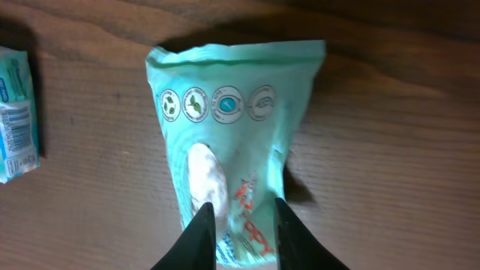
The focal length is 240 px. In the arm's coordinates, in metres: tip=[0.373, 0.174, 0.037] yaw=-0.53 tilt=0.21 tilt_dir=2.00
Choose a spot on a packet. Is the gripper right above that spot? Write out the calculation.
Packet: at (19, 143)
Spot straight below the gripper: (243, 202)
Offset right in the picture ≈ -0.134 m
Offset up in the picture ≈ 0.013 m
Picture right, in the arm's axes = (cos(yaw), sin(yaw)) = (cos(-0.53), sin(-0.53)) = (0.863, -0.506)
Picture up, in the arm's axes = (-sin(yaw), cos(yaw)) = (0.506, 0.863)
Move = offset right × picture right + offset up × picture up = -0.134 × (0.863, -0.506) + 0.013 × (0.506, 0.863) = (-0.109, 0.079) m
New position = tip + move = (0.373, 0.174) + (-0.109, 0.079) = (0.264, 0.253) m
Distance to move = √((-0.109)² + 0.079²) = 0.135 m
Lined up (within 0.02 m)? 0.135 ≥ 0.02, so no
